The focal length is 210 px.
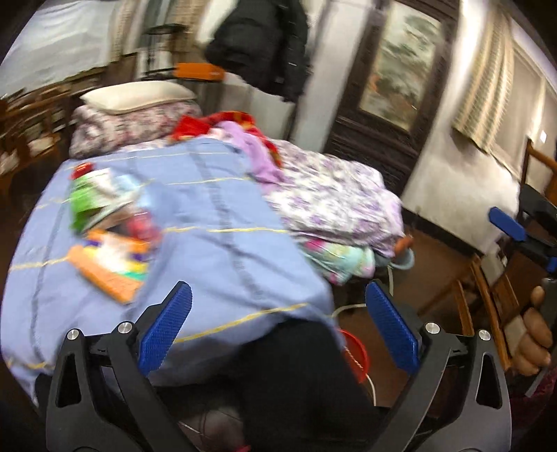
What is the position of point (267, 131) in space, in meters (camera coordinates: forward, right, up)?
(1.509, -0.090, 0.682)

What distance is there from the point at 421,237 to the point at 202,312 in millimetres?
1759

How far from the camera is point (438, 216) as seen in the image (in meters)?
1.428

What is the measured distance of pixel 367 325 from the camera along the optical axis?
30.86 inches

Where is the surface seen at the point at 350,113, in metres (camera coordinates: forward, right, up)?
(1.116, 0.427, 0.650)

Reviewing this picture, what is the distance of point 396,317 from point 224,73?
1731 millimetres

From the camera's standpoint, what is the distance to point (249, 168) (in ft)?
2.061

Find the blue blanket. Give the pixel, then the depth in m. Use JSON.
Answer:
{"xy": [216, 250], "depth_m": 0.275}

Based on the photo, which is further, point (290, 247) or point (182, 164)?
point (182, 164)

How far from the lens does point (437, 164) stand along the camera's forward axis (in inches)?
48.91

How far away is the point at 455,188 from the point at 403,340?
1823 millimetres

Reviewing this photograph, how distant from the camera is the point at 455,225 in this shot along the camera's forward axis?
4.567 ft

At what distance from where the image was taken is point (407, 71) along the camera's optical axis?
2.808 ft

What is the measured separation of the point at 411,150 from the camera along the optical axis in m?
1.069

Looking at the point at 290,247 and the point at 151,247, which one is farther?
the point at 290,247

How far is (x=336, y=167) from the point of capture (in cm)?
103.6

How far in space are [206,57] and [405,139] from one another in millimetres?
1173
